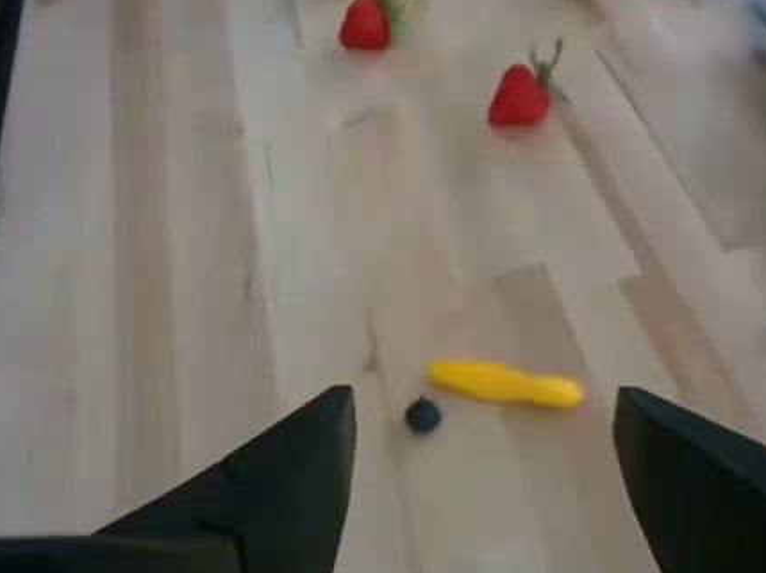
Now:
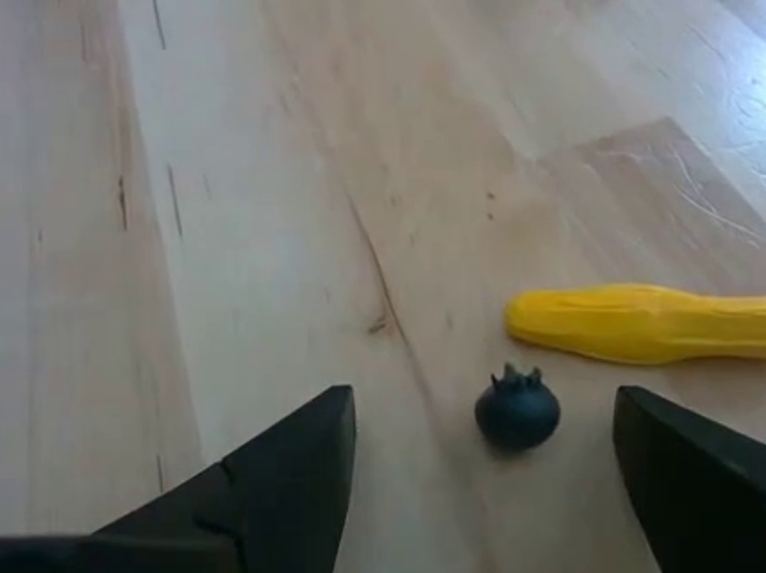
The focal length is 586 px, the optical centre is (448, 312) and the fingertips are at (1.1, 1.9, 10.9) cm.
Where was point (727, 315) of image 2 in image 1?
[527, 383]
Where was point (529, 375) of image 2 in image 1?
[432, 401]
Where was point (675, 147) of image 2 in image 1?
[542, 282]
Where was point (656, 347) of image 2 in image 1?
[495, 394]
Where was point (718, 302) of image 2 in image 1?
[526, 376]
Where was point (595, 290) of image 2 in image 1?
[472, 362]
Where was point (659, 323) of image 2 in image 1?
[498, 383]
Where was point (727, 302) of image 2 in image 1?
[529, 377]
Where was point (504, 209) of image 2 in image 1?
[444, 310]
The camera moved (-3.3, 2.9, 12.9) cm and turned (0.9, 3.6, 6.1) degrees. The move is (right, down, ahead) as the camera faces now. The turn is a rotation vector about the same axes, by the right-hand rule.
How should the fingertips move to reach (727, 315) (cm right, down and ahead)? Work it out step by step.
Match in image 1: (527, 383)
Lens distortion: small
With the camera's turn undone = (527, 383) rotated by (-0.9, -3.6, -6.1) degrees = (497, 385)
Disparity in x = 497 − 727 = -230 px
Pixels from centre = 497 − 448 = 49 px
Depth = (focal length × move right − pixels from centre × move ahead) ÷ disparity = (586 × (-3.3) − 49 × 12.9) ÷ (-230) = (-1933.8 − 632.1) ÷ (-230) = -2565.9 ÷ (-230) = 11.2 cm
Right of the camera = (x − centre x) × depth ÷ focal length = (727 − 448) × 11.2 ÷ 586 = 5.3 cm
Down from the camera = (y − centre y) × depth ÷ focal length = (315 − 312) × 11.2 ÷ 586 = 0.1 cm
Offset = (right, down, depth) − fingertips = (5.3, 0.1, 11.2) − (1.1, 1.9, 10.9) = (4.2, -1.8, 0.3) cm
Would closing now pinch that exact spot? maybe
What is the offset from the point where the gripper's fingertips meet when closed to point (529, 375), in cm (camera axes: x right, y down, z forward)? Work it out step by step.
Match in image 1: (432, 401)
Lens distortion: small
With the camera's turn undone = (432, 401) rotated by (-0.9, -3.6, -6.1) degrees = (405, 414)
Disparity in x = 405 − 529 = -124 px
Pixels from centre = 405 − 448 = -43 px
Depth = (focal length × move right − pixels from centre × move ahead) ÷ disparity = (586 × (-3.3) − (-43) × 12.9) ÷ (-124) = (-1933.8 − (-554.7)) ÷ (-124) = -1379.1 ÷ (-124) = 11.1 cm
Right of the camera = (x − centre x) × depth ÷ focal length = (529 − 448) × 11.1 ÷ 586 = 1.5 cm
Down from the camera = (y − centre y) × depth ÷ focal length = (375 − 312) × 11.1 ÷ 586 = 1.2 cm
Offset = (right, down, depth) − fingertips = (1.5, 1.2, 11.1) − (1.1, 1.9, 10.9) = (0.4, -0.7, 0.2) cm
Would closing now pinch that exact spot? yes
